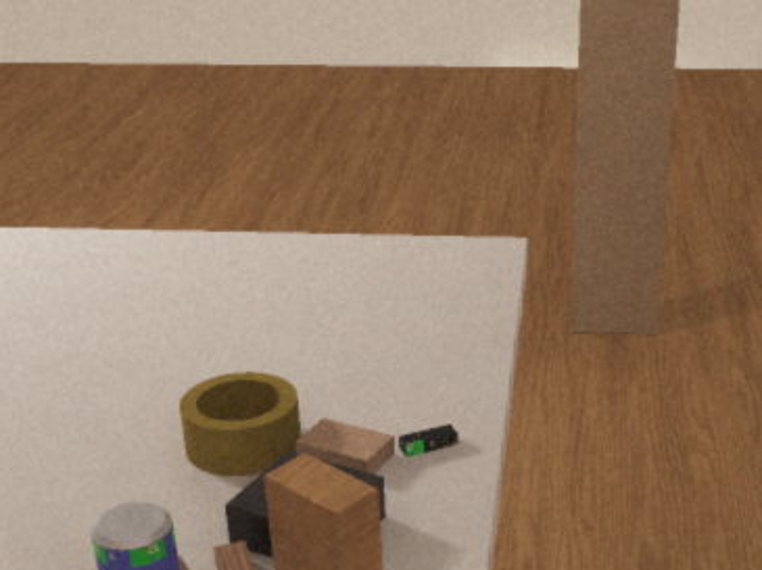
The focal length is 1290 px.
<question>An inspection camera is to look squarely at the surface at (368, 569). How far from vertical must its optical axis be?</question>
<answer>90 deg</answer>
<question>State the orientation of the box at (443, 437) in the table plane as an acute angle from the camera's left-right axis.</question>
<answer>21 deg</answer>
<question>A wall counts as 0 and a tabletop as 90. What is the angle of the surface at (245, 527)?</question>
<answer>0 deg</answer>
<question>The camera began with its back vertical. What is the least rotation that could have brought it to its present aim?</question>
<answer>24 deg</answer>
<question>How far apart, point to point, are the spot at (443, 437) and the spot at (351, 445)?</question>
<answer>3.4 inches</answer>
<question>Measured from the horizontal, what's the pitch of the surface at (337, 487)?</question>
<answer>0 deg</answer>
